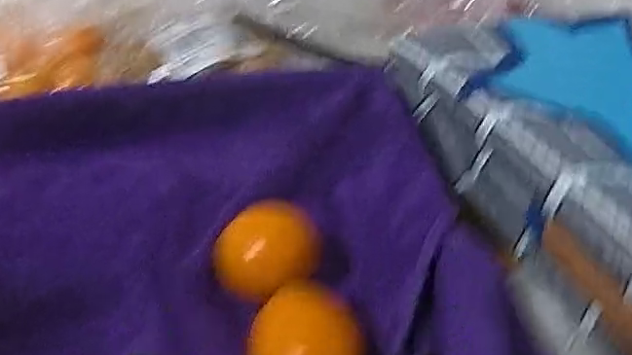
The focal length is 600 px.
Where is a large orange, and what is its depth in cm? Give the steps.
Pixel: (268, 248)
Endpoints: (216, 272), (313, 224)
Apparent span = √((313 − 216)² + (272 − 224)²) = 108 px
Physical span ≈ 3.8 cm
Depth = focal length × physical span / apparent span = 600 × 3.8 / 108 = 21.1 cm
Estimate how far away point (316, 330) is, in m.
0.169
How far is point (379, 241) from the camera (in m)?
0.211
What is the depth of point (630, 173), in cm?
20.2
